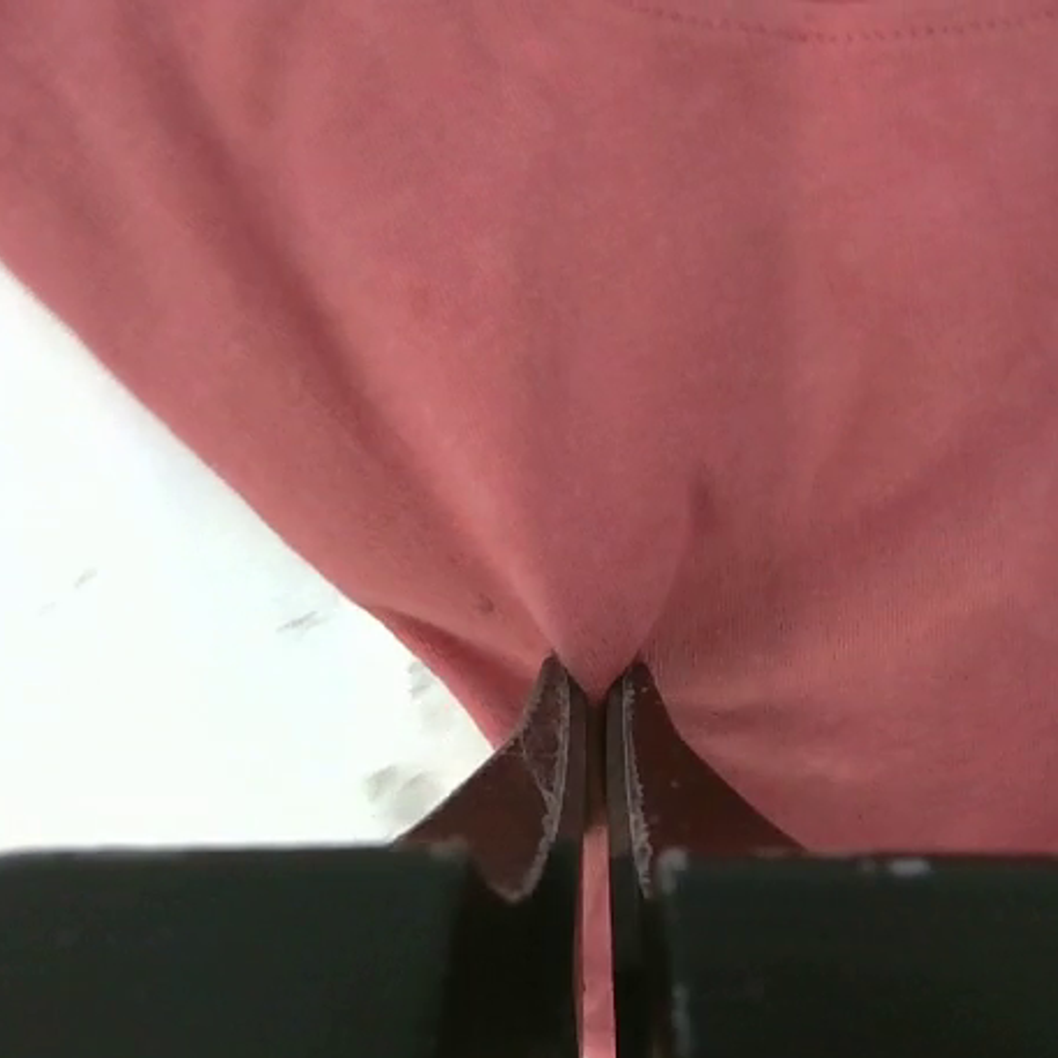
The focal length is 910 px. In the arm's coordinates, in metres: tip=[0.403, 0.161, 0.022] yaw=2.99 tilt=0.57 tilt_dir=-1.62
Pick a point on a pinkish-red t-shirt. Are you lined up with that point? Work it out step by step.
Pinkish-red t-shirt: at (871, 364)
Spot straight below the gripper: (601, 675)
Error right in the picture ≈ 0.040 m
Error up in the picture ≈ 0.052 m
Picture right, in the arm's axes = (cos(yaw), sin(yaw)) = (cos(2.99), sin(2.99)) = (-0.989, 0.151)
Picture up, in the arm's axes = (-sin(yaw), cos(yaw)) = (-0.151, -0.989)
Move = error right × picture right + error up × picture up = 0.040 × (-0.989, 0.151) + 0.052 × (-0.151, -0.989) = (-0.047, -0.045) m
New position = tip + move = (0.403, 0.161) + (-0.047, -0.045) = (0.356, 0.116) m
Distance to move = √((-0.047)² + (-0.045)²) = 0.065 m
Lined up (within 0.02 m)? 0.065 ≥ 0.02, so no
